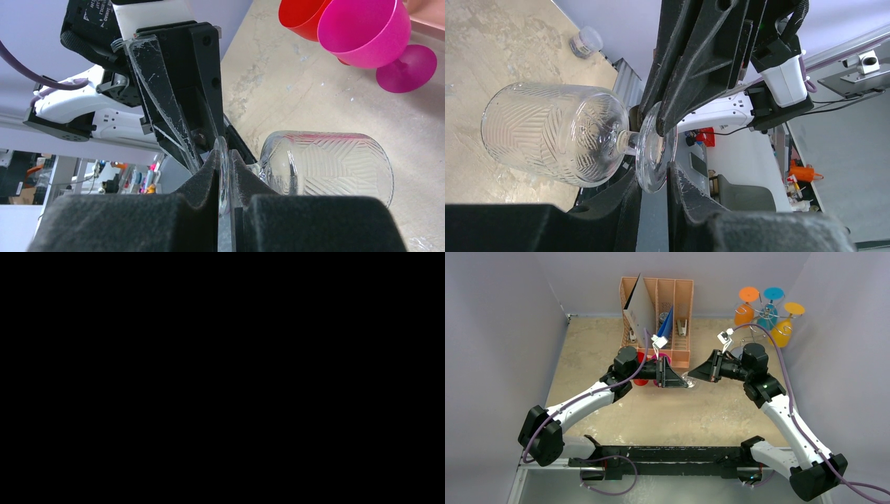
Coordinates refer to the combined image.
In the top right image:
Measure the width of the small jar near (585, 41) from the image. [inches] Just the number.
3.0
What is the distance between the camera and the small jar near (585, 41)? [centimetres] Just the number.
52.4
